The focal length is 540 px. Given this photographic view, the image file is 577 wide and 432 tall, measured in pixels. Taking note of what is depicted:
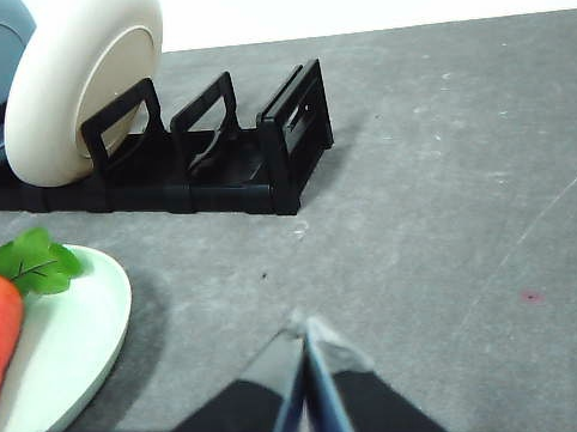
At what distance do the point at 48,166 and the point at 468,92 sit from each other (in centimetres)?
37.5

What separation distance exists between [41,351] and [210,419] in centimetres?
28.6

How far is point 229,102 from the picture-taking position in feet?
1.592

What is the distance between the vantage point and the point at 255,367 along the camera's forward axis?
100mm

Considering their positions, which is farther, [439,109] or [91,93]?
[439,109]

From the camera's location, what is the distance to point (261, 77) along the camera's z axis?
0.672 meters

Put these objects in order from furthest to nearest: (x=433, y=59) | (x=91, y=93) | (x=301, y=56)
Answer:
(x=301, y=56) > (x=433, y=59) > (x=91, y=93)

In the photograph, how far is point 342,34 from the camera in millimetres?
753

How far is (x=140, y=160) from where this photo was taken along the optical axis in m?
0.499

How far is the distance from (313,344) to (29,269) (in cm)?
30.7

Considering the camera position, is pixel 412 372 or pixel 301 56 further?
pixel 301 56

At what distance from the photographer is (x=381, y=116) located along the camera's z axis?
0.513 meters

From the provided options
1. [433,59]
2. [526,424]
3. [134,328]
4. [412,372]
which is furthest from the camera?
[433,59]

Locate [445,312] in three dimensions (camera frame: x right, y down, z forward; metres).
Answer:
(0.085, 0.052, 0.288)

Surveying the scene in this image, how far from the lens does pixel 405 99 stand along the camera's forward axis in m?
0.533

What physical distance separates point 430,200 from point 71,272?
25.2 cm

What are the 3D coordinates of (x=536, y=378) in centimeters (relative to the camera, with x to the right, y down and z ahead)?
(11.3, 7.5, 24.3)

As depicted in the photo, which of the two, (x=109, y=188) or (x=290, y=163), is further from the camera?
(x=109, y=188)

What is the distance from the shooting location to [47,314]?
358mm

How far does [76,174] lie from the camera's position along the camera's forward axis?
1.512 ft

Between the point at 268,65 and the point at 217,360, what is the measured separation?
490 millimetres

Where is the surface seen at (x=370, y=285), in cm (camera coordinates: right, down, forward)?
(4.9, 4.1, 31.8)

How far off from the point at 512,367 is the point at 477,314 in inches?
1.49
